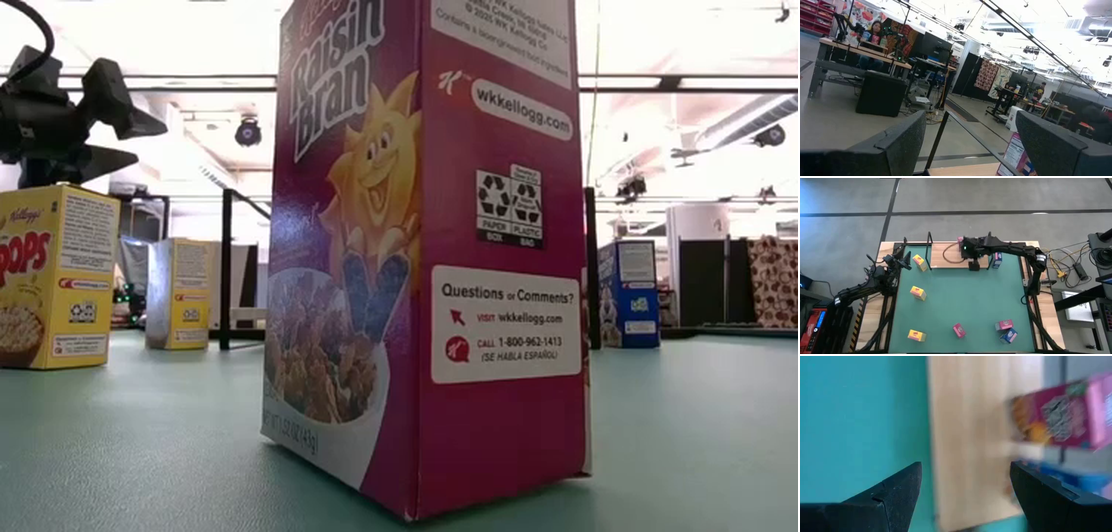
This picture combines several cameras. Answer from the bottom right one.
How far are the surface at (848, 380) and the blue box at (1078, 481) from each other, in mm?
316 mm

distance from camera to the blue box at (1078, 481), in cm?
15.6 cm

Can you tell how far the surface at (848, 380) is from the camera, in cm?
22.8 cm

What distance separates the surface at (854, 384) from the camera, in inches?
9.1 in

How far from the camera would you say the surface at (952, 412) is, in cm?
23.5 cm

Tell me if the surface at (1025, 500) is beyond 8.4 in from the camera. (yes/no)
no

